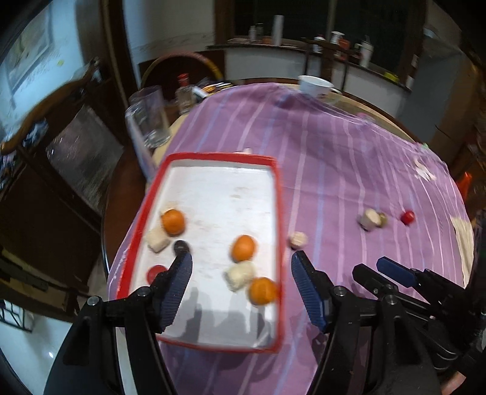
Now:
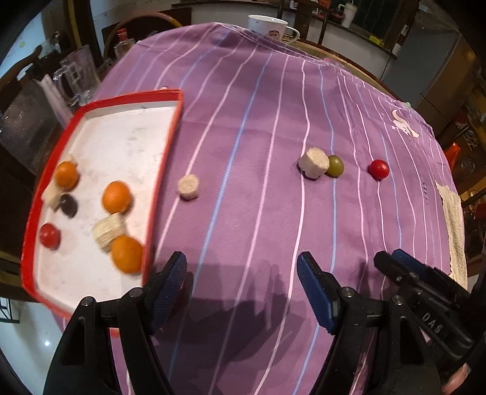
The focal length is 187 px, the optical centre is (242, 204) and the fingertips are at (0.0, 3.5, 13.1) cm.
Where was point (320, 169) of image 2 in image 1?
[374, 224]
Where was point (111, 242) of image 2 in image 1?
[247, 284]
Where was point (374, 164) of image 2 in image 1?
[405, 214]
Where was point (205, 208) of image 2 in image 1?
[308, 255]
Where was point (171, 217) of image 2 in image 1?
[289, 264]
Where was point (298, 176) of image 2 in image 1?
[359, 229]
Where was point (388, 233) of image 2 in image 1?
[415, 264]
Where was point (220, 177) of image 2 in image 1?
[314, 233]
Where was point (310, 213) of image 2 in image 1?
[369, 254]
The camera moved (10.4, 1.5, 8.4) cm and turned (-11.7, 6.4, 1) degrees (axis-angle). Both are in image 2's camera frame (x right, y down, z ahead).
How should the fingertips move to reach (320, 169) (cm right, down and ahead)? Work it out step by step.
In image 1: (374, 224)
Lens distortion: too large to triangulate
Estimated depth ≈ 19.1 cm
Right of the camera ≈ 8.6 cm
Down from the camera ≈ -3.9 cm
Offset = (right, down, depth) - fingertips = (8.6, -3.9, 19.1) - (0.0, 3.5, 13.1) = (8.6, -7.4, 6.0) cm
Between the fingers? no
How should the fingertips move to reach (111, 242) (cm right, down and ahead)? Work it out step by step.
In image 1: (247, 284)
Lens distortion: too large to triangulate
Estimated depth ≈ 14.1 cm
Right of the camera ≈ -12.3 cm
Down from the camera ≈ 3.5 cm
Offset = (right, down, depth) - fingertips = (-12.3, 3.5, 14.1) - (0.0, 3.5, 13.1) = (-12.3, 0.0, 1.0) cm
Between the fingers? no
